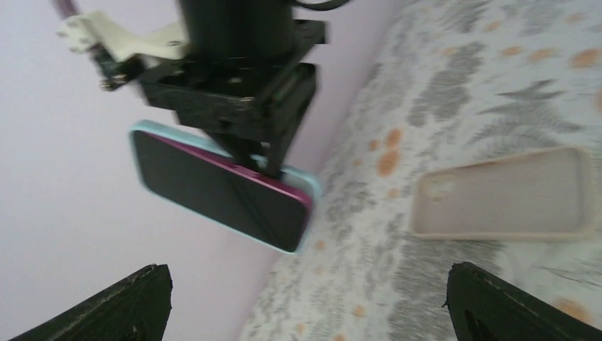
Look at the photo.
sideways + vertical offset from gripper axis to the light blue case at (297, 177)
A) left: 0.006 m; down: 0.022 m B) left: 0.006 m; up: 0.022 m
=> A
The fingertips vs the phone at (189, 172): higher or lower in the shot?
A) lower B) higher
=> A
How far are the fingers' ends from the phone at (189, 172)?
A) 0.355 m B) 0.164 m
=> B
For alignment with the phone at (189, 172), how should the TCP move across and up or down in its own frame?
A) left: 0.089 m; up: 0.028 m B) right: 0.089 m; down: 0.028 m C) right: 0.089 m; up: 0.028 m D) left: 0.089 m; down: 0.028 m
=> D
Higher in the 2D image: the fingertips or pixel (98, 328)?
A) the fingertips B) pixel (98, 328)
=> A
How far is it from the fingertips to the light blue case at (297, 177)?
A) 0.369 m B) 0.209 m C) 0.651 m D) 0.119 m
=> D
